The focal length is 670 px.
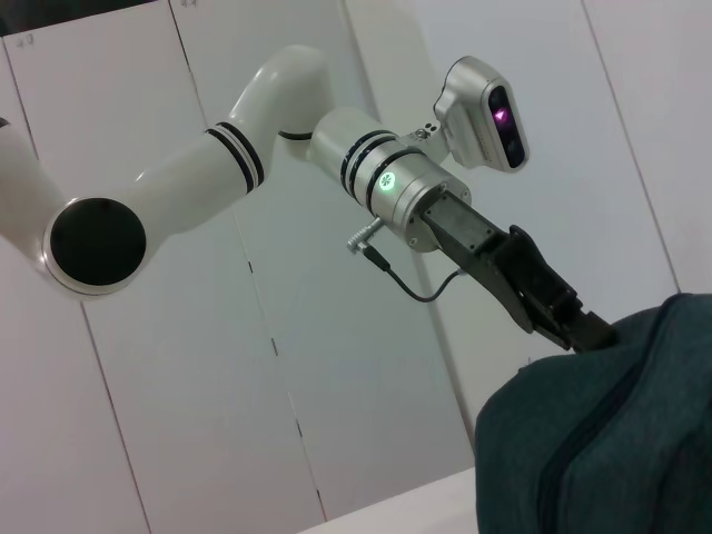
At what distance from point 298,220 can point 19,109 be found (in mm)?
638

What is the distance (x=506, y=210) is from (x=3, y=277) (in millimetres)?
1118

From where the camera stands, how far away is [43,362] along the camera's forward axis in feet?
4.971

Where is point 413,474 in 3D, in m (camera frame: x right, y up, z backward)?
(0.123, -0.511, -1.680)

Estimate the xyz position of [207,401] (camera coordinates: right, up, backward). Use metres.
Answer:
(-0.368, -0.312, -1.594)

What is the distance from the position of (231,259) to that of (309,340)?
0.883ft

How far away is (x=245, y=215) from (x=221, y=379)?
1.292 ft

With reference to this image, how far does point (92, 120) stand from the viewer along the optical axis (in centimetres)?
147.7

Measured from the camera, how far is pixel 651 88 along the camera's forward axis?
64.4cm

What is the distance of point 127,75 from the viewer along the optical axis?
148.2 centimetres

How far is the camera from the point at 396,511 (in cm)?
74.0

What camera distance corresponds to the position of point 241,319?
5.218 ft

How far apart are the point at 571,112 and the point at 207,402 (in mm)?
1140

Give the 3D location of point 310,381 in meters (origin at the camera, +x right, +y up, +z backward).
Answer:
(-0.128, -0.272, -1.632)

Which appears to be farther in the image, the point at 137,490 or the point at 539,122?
the point at 137,490

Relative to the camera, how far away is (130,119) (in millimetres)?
1490

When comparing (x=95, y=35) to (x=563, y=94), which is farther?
(x=95, y=35)

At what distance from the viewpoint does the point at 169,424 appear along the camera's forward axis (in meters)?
1.580

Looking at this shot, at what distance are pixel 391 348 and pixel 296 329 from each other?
23.7 centimetres

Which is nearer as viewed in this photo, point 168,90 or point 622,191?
point 622,191

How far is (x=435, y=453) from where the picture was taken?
1681 millimetres
